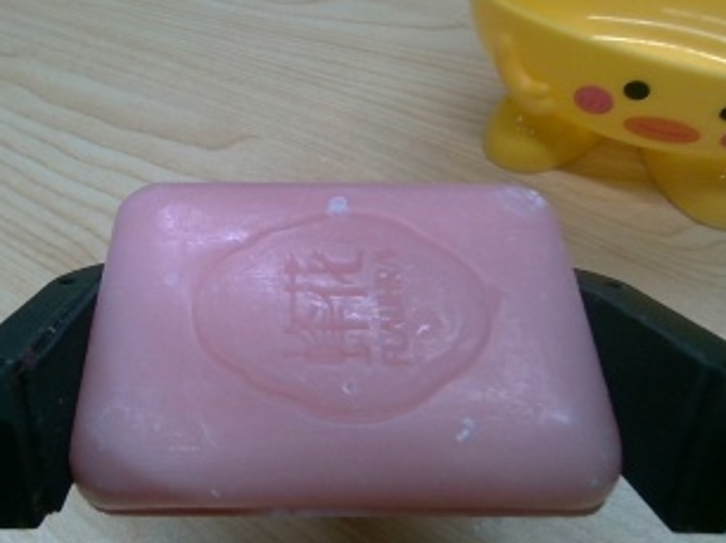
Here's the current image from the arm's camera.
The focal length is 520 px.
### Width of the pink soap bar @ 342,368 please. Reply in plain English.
The breadth of the pink soap bar @ 342,368 is about 4.7 cm.

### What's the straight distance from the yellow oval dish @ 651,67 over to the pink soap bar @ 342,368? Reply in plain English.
As the crow flies, the yellow oval dish @ 651,67 to the pink soap bar @ 342,368 is 11.2 cm.

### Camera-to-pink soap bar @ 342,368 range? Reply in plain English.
The pink soap bar @ 342,368 is at a depth of 6.9 cm.

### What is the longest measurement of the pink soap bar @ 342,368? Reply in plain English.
The overall length of the pink soap bar @ 342,368 works out to 7.1 cm.

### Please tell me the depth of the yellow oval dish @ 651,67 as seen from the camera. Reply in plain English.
The camera is separated from the yellow oval dish @ 651,67 by 12.0 cm.

